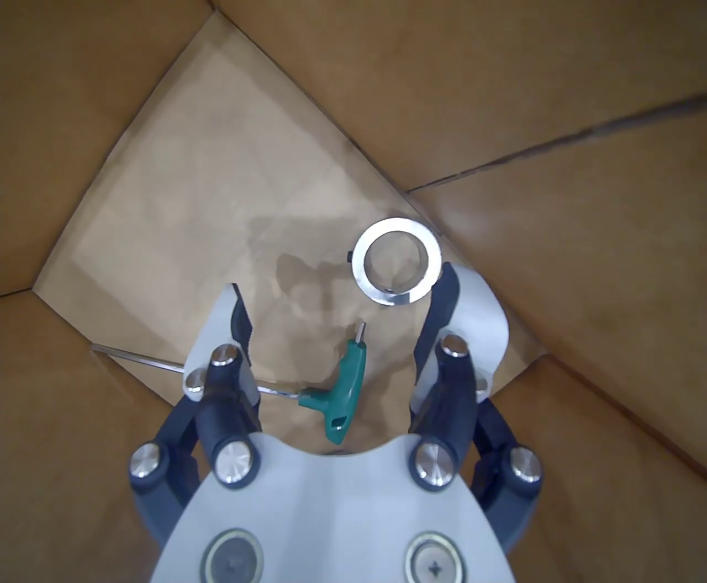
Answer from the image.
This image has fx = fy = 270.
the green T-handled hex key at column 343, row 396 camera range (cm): 17.0
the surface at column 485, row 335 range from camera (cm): 8.4
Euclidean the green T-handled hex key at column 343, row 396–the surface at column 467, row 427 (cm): 11.7
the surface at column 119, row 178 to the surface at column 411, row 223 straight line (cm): 17.4
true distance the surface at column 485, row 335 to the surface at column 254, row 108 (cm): 16.1
